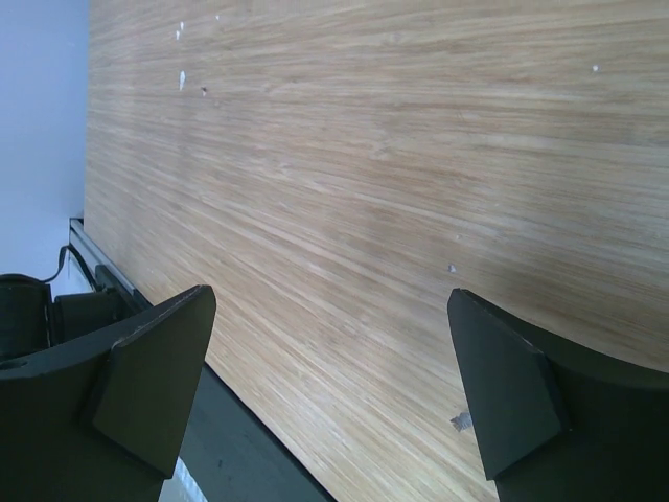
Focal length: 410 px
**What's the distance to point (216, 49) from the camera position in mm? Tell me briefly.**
Roughly 302 millimeters from the viewpoint.

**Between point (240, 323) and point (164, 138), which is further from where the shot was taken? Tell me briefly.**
It would be point (164, 138).

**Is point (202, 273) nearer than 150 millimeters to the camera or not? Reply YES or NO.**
NO

